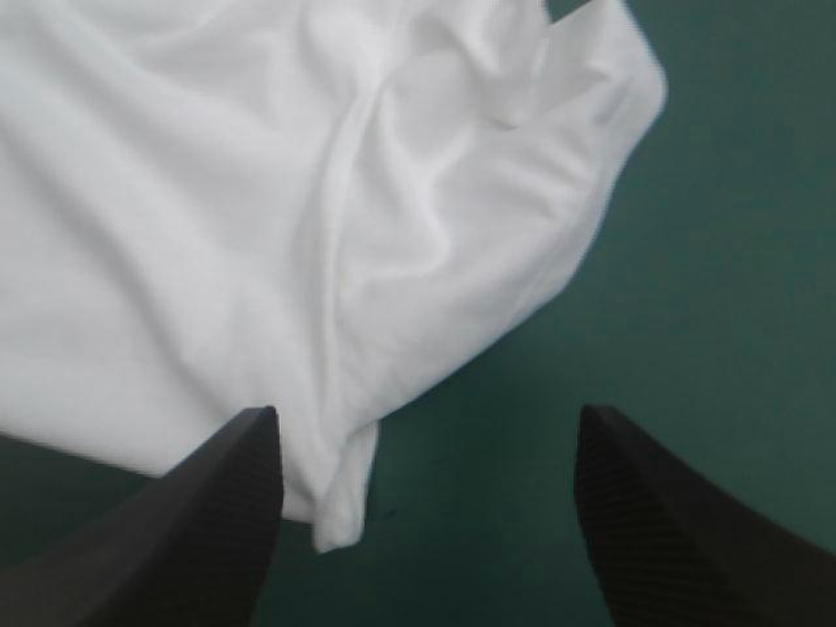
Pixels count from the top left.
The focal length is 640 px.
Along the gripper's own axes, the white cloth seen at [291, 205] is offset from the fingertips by 58 mm to the left, 3 mm up and 180 mm forward.
